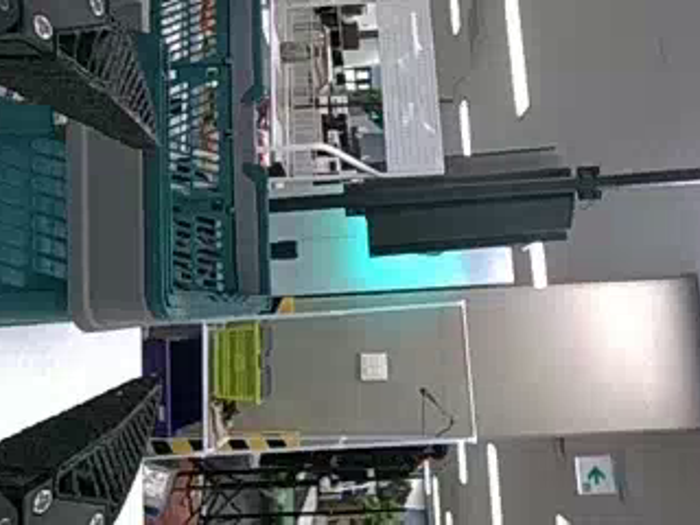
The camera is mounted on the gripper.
please estimate depth for point [477, 143]
I need it in feet. No need to be exact. Answer: 19
Which of the basket at [252, 219] or point [401, 79] is the shorter distance from the camera? Answer: basket at [252, 219]
depth of point [593, 217]
I need it in feet. No need to be exact. Answer: 10
What distance is point [340, 287] from the camera at (feet)? No need to be exact. Answer: 8
Tell me the distance from the camera to point [628, 243]. I need it in feet. No need to be exact. Answer: 9
